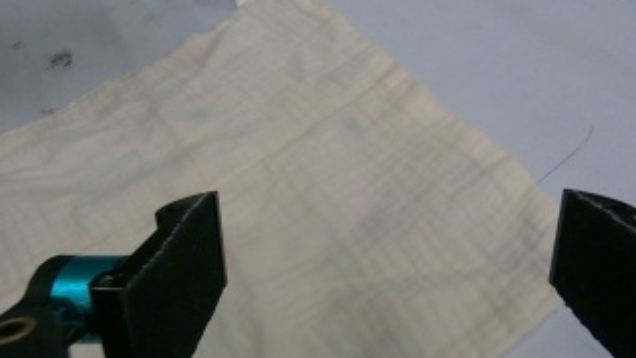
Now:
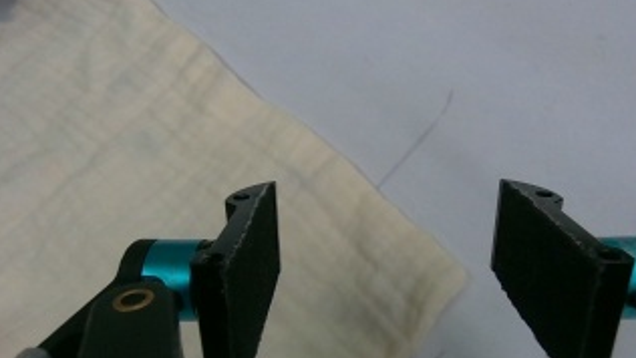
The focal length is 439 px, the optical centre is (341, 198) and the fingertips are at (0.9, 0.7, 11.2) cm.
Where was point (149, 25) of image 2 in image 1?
[351, 41]
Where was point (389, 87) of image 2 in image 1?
[546, 115]
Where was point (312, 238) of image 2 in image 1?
[489, 211]
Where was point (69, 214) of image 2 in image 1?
[295, 165]
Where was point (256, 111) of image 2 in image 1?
[443, 116]
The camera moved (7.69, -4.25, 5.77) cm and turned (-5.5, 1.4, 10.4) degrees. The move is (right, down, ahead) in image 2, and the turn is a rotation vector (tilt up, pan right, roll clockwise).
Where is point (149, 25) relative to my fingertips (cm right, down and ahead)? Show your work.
Same point in image 1: (351, 41)
Lens distortion: small
Corrected for the turn = (351, 41) rotated by (5.5, -1.4, -10.4) degrees = (307, -6)
Shift in x = 307 - 149 = 158 px
Pixels from centre = 307 - 341 = -34 px
Depth = (focal length * move right - pixels from centre * move ahead) / shift = (439 * 7.69 - (-34) * 5.77) / 158 = (3375.91 - (-196.18)) / 158 = 3572.09 / 158 = 22.6 cm
Right of the camera = (x - centre x) * depth / focal length = (149 - 341) * 22.6 / 439 = -9.9 cm
Down from the camera = (y - centre y) * depth / focal length = (25 - 198) * 22.6 / 439 = -8.9 cm
Offset = (right, down, depth) - fingertips = (-9.9, -8.9, 22.6) - (0.9, 0.7, 11.2) = (-10.8, -9.6, 11.4) cm
Would the fingertips close on that exact spot? no
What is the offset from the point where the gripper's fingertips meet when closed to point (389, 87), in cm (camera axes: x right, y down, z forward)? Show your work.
Same point in image 1: (546, 115)
Lens distortion: small
Corrected for the turn = (546, 115) rotated by (5.5, -1.4, -10.4) degrees = (516, 36)
Shift in x = 516 - 389 = 127 px
Pixels from centre = 516 - 341 = 175 px
Depth = (focal length * move right - pixels from centre * move ahead) / shift = (439 * 7.69 - 175 * 5.77) / 127 = (3375.91 - 1009.75) / 127 = 2366.16 / 127 = 18.6 cm
Right of the camera = (x - centre x) * depth / focal length = (389 - 341) * 18.6 / 439 = 2.0 cm
Down from the camera = (y - centre y) * depth / focal length = (87 - 198) * 18.6 / 439 = -4.7 cm
Offset = (right, down, depth) - fingertips = (2.0, -4.7, 18.6) - (0.9, 0.7, 11.2) = (1.1, -5.4, 7.4) cm
Would the fingertips close on that exact spot? no
